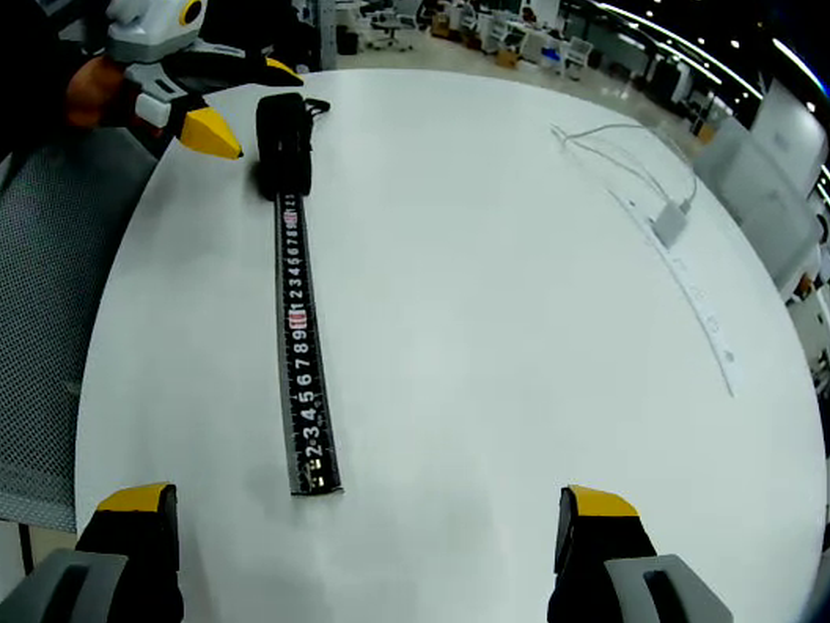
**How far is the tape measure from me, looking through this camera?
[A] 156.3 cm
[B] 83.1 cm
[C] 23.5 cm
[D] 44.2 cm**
[C] 23.5 cm

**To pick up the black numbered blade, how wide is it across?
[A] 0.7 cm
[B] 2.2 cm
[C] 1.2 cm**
[B] 2.2 cm

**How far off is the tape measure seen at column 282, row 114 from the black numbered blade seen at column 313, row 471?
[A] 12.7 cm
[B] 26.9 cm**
[B] 26.9 cm

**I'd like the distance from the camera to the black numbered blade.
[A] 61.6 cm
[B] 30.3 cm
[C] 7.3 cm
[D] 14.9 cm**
[D] 14.9 cm

